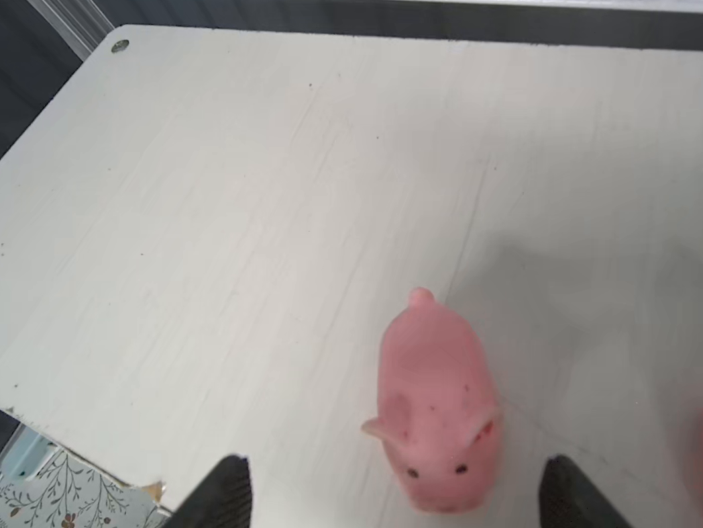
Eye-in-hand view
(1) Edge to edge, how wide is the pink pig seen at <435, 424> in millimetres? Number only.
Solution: 31
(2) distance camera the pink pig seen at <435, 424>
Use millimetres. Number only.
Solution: 105
